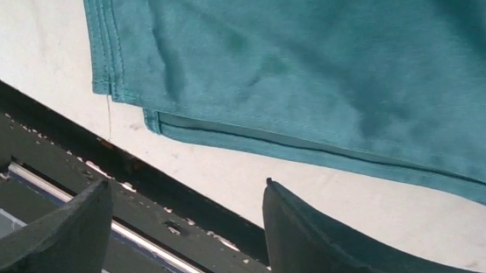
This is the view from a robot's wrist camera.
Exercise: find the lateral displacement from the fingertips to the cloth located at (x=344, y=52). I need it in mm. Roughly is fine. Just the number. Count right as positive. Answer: 64
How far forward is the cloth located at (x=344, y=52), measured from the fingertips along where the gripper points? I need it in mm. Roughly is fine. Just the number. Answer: 44
